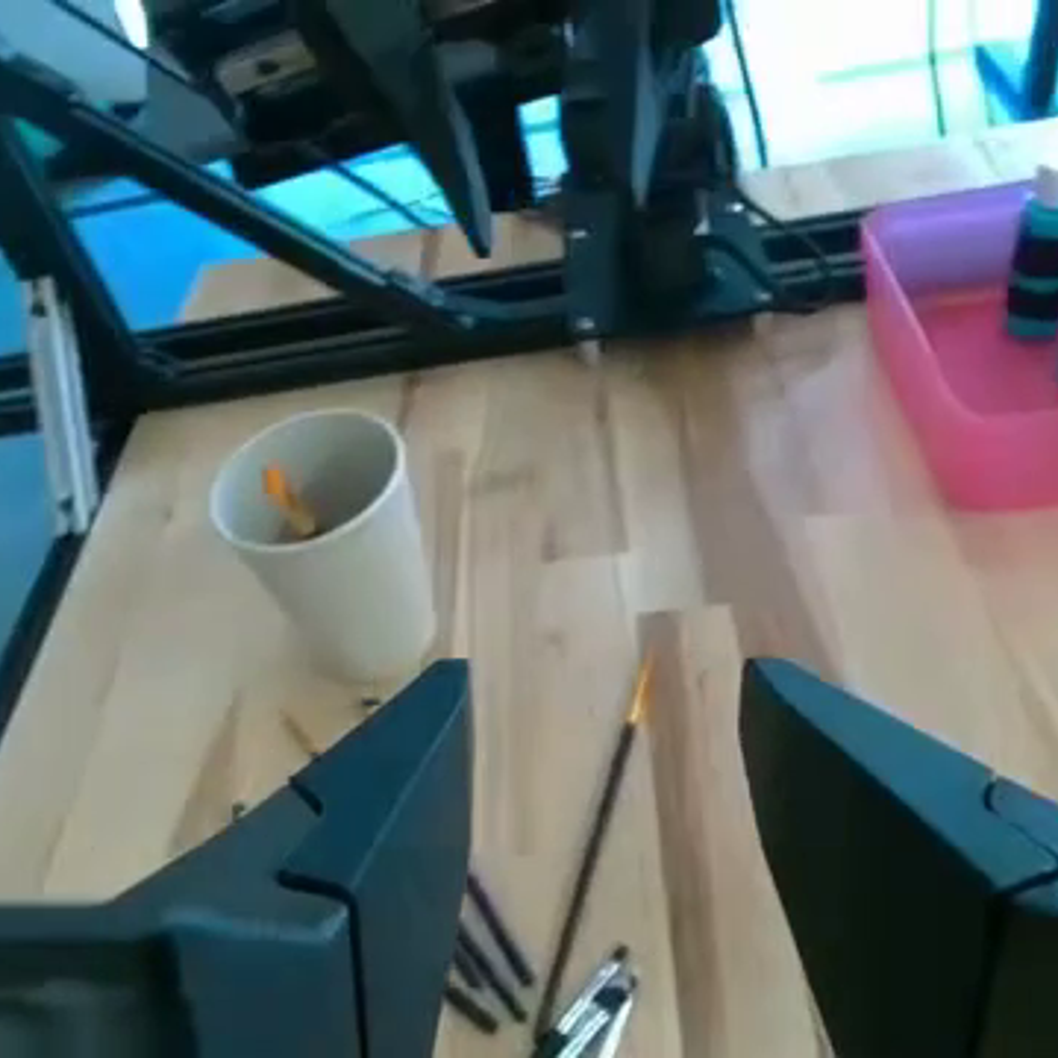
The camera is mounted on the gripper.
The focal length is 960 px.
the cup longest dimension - 4.7 in
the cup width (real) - 2.7 in
